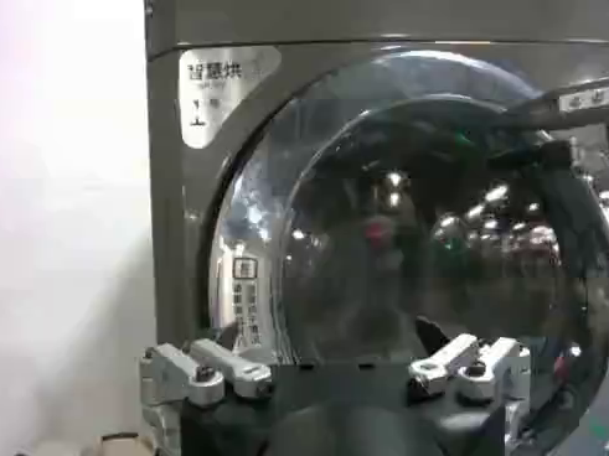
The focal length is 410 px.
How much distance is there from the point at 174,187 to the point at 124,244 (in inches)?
35.85

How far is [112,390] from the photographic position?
4.135 feet

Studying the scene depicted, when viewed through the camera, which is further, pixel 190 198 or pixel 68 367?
pixel 68 367

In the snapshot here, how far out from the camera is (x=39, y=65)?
128.4 cm

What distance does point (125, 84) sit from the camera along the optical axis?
1319 mm

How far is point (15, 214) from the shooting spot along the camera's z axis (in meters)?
1.25

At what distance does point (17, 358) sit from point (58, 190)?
1.710 feet

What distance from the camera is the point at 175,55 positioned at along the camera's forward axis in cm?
50.5

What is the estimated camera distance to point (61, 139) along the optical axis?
50.39 inches

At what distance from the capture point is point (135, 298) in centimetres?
128.6

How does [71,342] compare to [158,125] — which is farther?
[71,342]

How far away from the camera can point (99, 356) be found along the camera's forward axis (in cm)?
126.0

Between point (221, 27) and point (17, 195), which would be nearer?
point (221, 27)

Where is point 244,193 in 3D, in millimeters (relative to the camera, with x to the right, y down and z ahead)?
(-67, -39, 465)

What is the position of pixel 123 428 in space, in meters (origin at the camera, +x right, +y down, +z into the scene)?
(-0.559, 0.618, 1.259)

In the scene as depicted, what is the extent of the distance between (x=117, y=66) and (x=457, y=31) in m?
1.14

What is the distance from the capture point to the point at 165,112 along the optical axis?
1.642 feet

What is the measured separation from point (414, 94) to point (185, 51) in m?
0.29

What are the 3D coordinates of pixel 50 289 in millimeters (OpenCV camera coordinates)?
(-778, 187, 1251)

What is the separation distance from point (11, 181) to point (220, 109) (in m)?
1.10

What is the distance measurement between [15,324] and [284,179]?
46.69 inches
